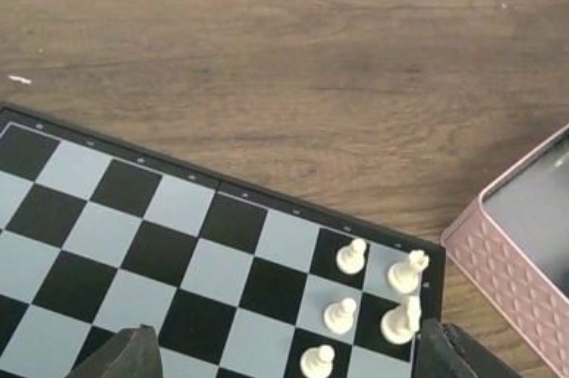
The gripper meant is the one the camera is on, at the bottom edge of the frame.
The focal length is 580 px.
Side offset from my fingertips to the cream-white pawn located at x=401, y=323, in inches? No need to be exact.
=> Right: 2 inches
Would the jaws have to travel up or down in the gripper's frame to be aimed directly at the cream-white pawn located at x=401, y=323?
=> Down
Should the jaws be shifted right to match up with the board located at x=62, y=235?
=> No
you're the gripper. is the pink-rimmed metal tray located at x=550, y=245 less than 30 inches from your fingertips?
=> Yes
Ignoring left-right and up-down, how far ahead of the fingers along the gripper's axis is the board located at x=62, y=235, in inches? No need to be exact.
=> Roughly 7 inches
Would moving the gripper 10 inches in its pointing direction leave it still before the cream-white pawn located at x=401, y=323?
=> No
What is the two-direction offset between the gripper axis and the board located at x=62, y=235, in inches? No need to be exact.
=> Left: 5 inches, down: 4 inches
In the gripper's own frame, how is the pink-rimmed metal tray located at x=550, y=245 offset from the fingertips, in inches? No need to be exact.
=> Right: 7 inches, down: 6 inches, forward: 10 inches
